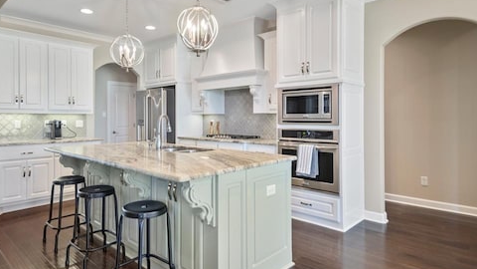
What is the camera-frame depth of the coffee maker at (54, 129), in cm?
488.3
